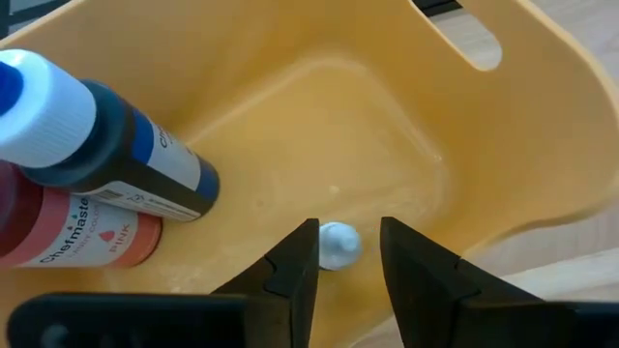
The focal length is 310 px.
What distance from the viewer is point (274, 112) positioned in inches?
6.96

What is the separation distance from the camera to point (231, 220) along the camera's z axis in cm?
16.1

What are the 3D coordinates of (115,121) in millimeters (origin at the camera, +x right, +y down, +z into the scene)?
(-59, -17, 93)

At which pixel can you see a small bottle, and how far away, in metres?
(338, 245), 0.126 metres

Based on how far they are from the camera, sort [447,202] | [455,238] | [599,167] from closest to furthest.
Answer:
1. [599,167]
2. [455,238]
3. [447,202]

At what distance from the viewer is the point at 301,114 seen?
0.575ft

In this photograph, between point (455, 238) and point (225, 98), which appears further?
point (225, 98)

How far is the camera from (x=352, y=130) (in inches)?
6.70

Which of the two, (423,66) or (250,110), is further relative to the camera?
(250,110)

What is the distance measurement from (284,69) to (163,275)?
0.127m

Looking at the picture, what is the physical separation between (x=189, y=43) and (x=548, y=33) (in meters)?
0.132

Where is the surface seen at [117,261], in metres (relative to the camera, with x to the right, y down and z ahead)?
(-0.090, 0.039, 0.143)

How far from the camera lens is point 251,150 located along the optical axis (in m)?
0.171

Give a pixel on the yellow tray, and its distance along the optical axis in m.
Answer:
(406, 126), 0.167 m

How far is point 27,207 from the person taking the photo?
94 millimetres

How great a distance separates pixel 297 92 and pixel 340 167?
0.052 metres

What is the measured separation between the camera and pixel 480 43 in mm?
183

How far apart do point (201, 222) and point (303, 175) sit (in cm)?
5.8

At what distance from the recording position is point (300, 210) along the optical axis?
16.0cm
